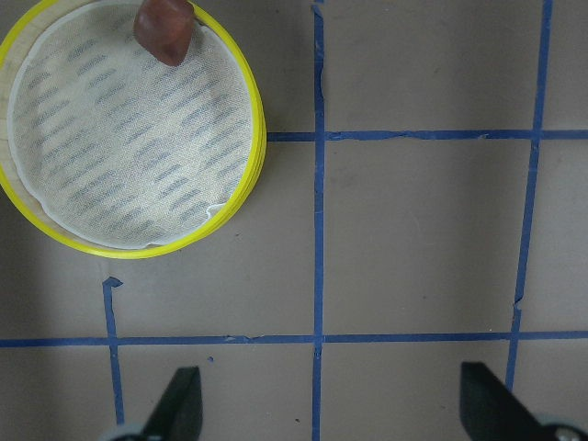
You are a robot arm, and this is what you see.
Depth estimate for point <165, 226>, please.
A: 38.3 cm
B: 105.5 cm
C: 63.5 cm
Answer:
A: 38.3 cm
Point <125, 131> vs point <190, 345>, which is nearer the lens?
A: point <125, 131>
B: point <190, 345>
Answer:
A: point <125, 131>
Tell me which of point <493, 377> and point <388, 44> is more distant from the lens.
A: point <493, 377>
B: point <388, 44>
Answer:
B: point <388, 44>
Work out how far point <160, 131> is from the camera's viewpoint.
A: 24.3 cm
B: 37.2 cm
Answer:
B: 37.2 cm
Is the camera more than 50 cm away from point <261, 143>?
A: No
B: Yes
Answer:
A: No
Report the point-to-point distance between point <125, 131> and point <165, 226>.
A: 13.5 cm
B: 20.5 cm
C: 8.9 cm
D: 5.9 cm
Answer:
C: 8.9 cm
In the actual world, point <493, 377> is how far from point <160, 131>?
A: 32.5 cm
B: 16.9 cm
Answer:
A: 32.5 cm
